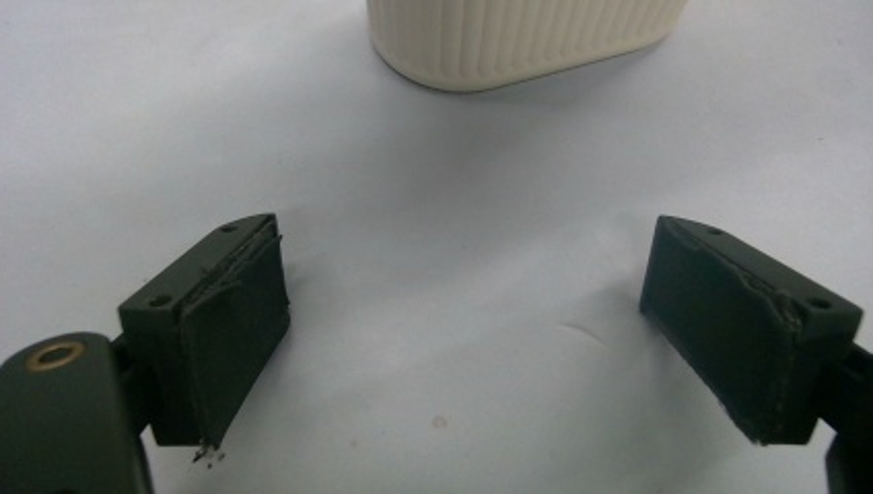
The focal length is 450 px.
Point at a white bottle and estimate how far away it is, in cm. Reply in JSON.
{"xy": [464, 46], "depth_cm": 11.4}
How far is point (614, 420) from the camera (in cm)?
9.3
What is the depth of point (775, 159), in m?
0.12
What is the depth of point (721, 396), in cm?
7.3
